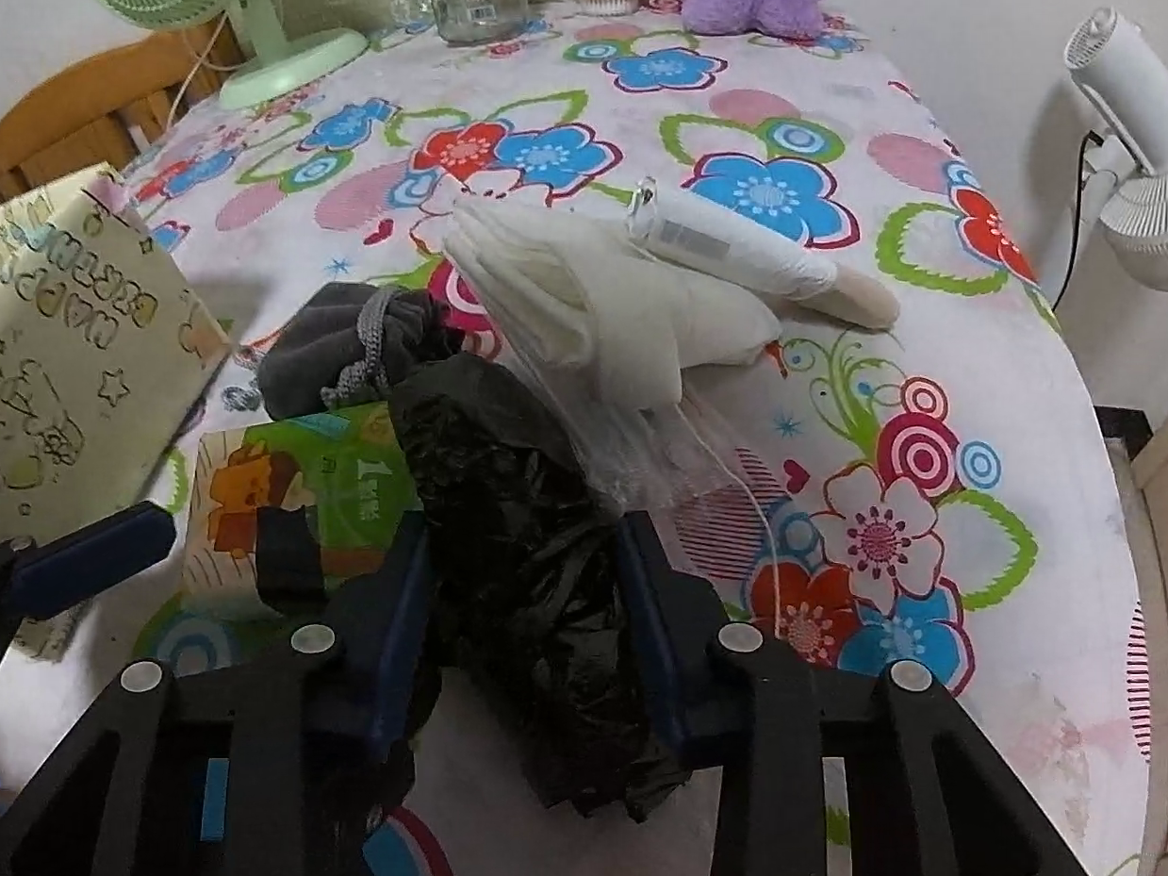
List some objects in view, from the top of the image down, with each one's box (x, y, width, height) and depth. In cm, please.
white tube: [627, 178, 210, 122], 14.4 cm
white folded cloth: [444, 194, 337, 216], 12.7 cm

